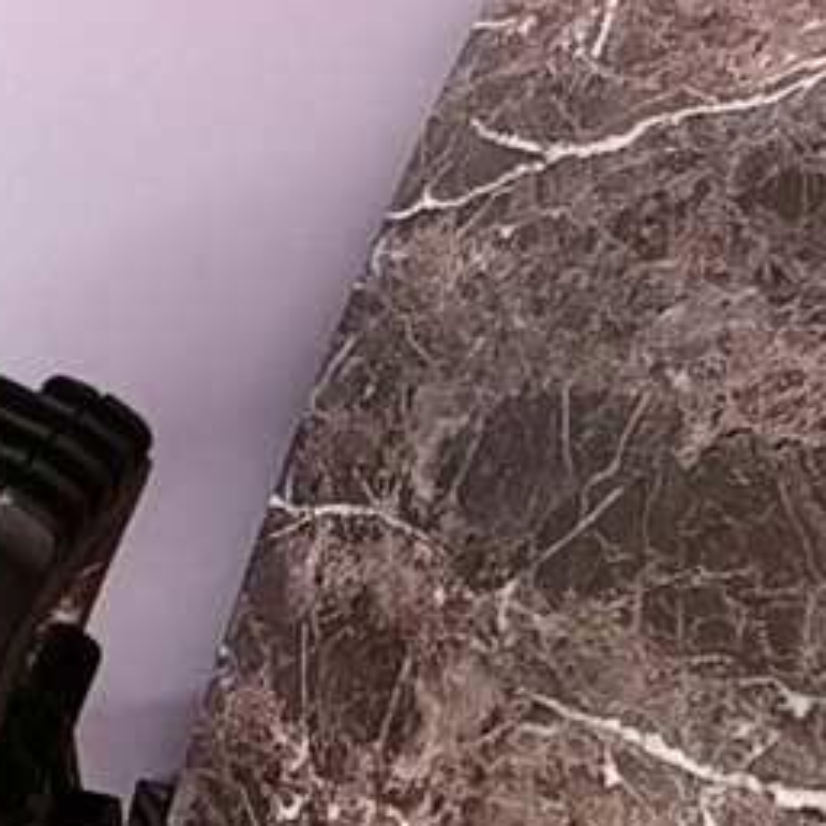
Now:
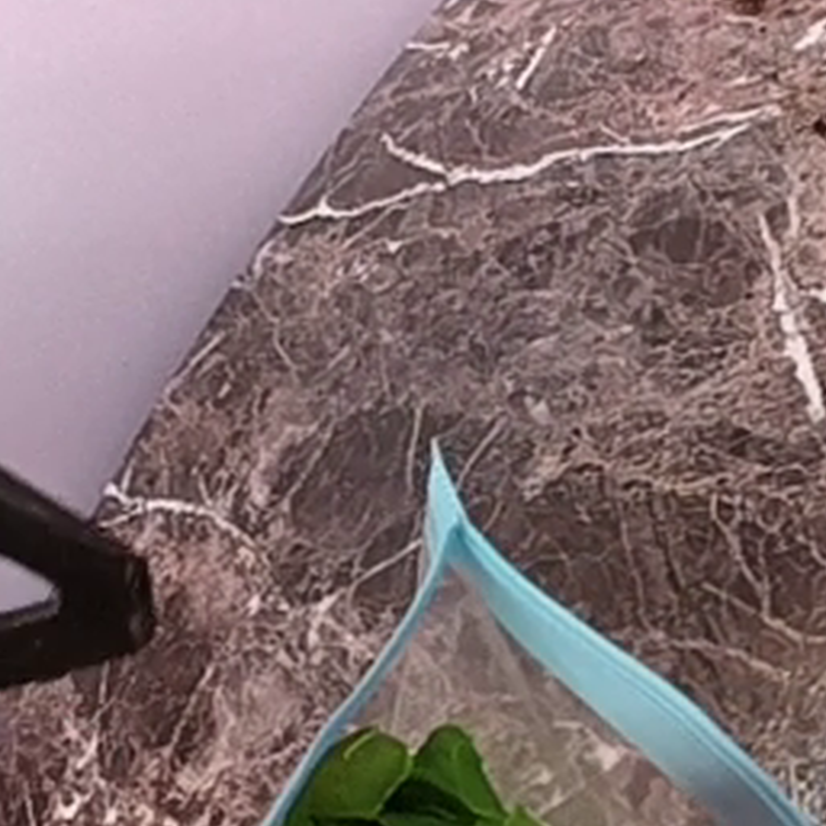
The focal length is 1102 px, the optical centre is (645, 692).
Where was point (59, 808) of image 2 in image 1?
[281, 810]
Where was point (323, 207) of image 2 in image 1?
[427, 199]
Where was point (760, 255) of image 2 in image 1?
out of view
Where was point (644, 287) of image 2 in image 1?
[759, 247]
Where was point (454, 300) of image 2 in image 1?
[578, 279]
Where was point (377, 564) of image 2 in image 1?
[552, 545]
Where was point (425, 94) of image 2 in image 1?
[504, 74]
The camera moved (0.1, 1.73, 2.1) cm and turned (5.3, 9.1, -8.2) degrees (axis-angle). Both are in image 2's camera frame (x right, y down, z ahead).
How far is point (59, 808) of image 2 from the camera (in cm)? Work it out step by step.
Same point in image 1: (281, 810)
Lens distortion: too large to triangulate
Depth by eye ≈ 42.1 cm
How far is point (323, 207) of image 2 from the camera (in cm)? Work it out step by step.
Same point in image 1: (427, 199)
Lens distortion: too large to triangulate
Depth by eye ≈ 47.7 cm
